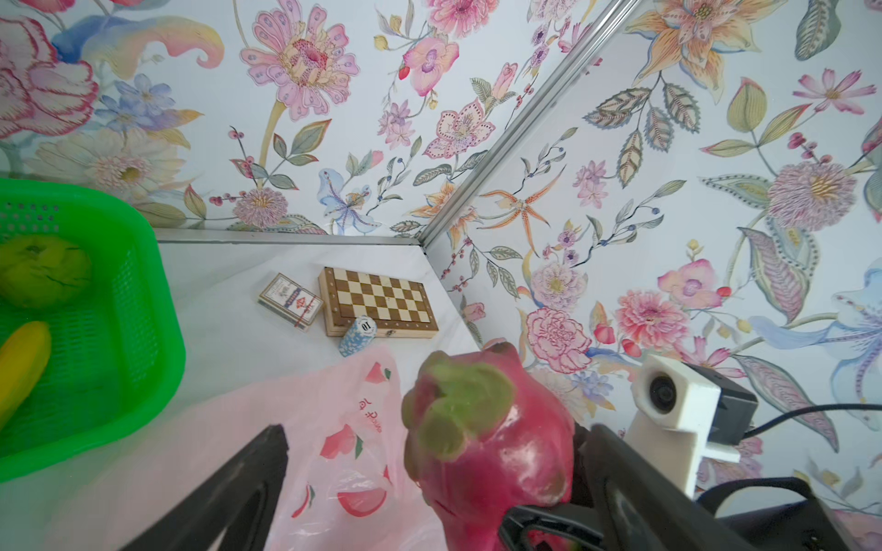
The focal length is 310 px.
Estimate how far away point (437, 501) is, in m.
0.138
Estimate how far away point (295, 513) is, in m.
0.361
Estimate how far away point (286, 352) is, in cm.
46.7
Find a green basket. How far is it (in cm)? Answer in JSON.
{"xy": [108, 383], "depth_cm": 32.7}
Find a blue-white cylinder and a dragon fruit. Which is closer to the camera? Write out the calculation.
Blue-white cylinder: pixel (359, 335), depth ≈ 49.4 cm
Dragon fruit: pixel (488, 448), depth ≈ 12.6 cm
Depths: 12.6 < 49.4
Closer: dragon fruit
